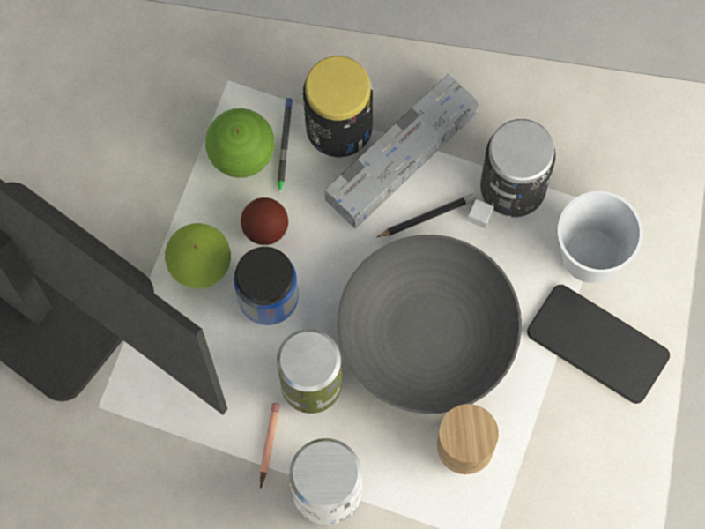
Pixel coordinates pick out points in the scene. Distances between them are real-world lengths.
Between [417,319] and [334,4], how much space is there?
95.3 cm

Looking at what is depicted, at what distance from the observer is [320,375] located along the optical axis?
6.843ft

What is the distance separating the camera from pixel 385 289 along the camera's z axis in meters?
2.225

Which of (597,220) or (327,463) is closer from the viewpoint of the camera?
(327,463)

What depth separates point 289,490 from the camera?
2177 mm

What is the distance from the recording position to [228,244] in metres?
2.212

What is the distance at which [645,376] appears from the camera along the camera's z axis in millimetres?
2200

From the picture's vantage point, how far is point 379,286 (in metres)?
2.221

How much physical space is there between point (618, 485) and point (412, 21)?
3.531ft

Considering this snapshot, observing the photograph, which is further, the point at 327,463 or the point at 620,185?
the point at 620,185

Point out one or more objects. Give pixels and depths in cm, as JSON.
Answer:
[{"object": "cylinder", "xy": [467, 439], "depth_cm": 211.7}, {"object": "cup", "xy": [598, 235], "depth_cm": 224.7}]

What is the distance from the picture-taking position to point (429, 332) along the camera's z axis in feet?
7.279

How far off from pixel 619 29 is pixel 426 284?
948mm

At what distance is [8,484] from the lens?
2180 mm

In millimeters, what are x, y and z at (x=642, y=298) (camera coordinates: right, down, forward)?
(318, 37, 2232)

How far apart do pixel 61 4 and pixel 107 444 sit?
1.687 feet

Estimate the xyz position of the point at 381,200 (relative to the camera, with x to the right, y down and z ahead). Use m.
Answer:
(0.032, -0.070, 2.246)
